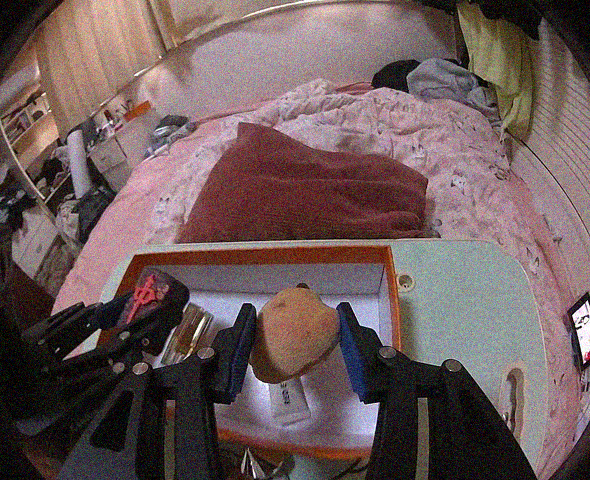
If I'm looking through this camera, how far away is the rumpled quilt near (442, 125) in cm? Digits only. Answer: 51.3
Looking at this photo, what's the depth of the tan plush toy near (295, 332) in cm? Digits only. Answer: 10.0
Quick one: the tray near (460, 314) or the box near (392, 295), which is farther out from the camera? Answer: tray
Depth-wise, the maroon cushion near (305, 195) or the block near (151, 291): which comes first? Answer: block
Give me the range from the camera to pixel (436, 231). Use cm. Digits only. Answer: 37.1
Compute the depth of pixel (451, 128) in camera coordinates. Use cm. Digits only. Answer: 50.2
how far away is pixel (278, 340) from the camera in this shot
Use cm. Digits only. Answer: 9.9
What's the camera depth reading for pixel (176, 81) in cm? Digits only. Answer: 97.7
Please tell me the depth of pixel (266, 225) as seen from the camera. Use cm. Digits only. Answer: 24.9
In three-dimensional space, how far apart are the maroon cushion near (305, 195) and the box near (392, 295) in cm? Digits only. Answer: 15.7
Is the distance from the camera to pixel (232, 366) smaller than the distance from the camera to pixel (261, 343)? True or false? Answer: True
